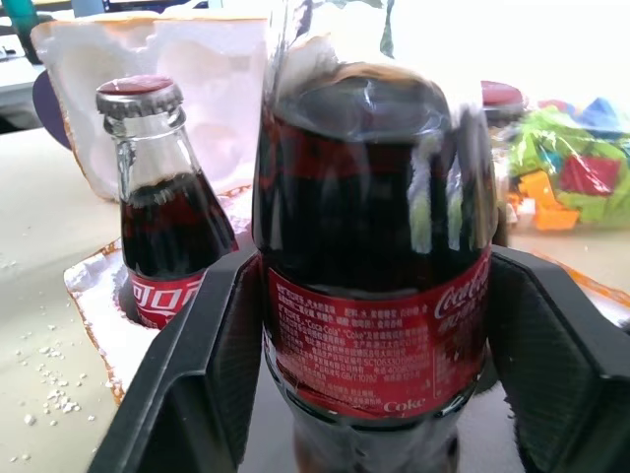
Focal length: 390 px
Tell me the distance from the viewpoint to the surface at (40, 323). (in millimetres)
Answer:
277 mm
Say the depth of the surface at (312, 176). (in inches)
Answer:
2.6 in
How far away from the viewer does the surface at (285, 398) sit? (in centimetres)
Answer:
8.5 cm
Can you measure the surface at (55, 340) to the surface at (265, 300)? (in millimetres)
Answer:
253 mm
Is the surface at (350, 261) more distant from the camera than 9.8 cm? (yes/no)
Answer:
no
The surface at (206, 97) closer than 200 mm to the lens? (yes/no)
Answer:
no
